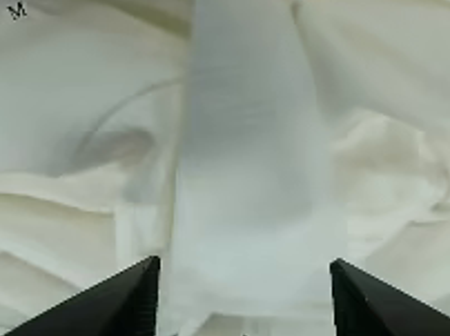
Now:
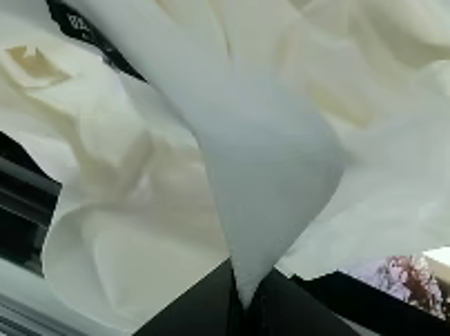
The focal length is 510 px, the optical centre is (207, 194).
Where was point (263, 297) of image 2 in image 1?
on the gripper
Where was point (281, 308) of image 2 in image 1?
on the gripper
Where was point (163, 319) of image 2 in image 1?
on the gripper
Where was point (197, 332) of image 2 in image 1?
on the gripper
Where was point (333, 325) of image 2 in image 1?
on the gripper
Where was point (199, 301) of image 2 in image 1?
on the gripper
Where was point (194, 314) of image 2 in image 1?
on the gripper
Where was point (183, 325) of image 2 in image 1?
on the gripper
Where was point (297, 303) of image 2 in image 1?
on the gripper
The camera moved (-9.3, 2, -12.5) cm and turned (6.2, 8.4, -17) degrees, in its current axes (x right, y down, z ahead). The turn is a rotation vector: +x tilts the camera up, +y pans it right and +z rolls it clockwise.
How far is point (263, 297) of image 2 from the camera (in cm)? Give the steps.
Same point in image 1: it moves with the camera, so can't triangulate
Estimated depth: about 13.5 cm
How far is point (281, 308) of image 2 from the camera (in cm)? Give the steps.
Same point in image 1: it moves with the camera, so can't triangulate
Estimated depth: about 12.4 cm
